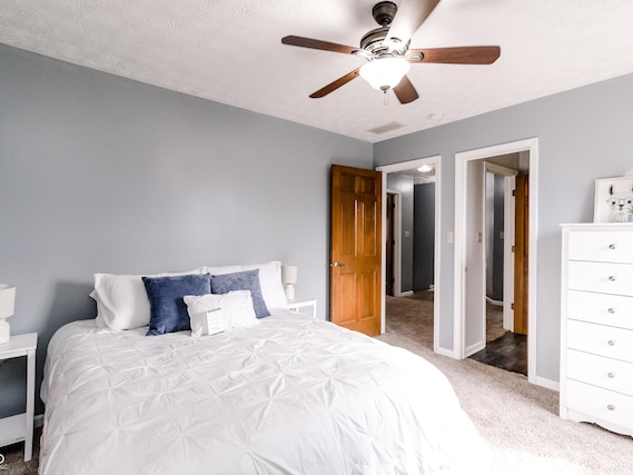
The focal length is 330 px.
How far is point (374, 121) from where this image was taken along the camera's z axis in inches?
139

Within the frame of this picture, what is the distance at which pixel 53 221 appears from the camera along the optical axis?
2.43 m

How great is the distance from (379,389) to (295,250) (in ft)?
7.85

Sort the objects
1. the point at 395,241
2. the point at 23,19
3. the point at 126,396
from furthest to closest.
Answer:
the point at 395,241
the point at 23,19
the point at 126,396

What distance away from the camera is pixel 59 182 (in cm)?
245

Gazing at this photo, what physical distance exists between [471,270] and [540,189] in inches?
47.1

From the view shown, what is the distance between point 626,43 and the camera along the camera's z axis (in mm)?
1985

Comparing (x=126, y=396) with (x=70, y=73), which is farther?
(x=70, y=73)

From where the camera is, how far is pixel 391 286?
704cm

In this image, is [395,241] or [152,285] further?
[395,241]

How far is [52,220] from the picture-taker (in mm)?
2426

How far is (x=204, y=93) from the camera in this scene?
2972 mm

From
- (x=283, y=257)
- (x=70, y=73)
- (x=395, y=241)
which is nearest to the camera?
(x=70, y=73)

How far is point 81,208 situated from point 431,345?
3686 mm

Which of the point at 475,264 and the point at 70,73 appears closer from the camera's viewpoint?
the point at 70,73

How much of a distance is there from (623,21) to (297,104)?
7.59 feet

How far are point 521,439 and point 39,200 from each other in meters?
3.60

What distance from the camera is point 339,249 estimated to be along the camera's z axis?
3886 mm

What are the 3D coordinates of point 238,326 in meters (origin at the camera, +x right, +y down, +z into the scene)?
(-0.52, 0.60, 2.27)

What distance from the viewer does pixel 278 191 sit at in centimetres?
357

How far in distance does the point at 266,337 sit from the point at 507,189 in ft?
13.3

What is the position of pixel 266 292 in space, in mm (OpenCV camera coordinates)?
(-433, 477, 2920)

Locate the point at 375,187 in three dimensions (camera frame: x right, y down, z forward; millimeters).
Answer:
(757, -638, 4200)
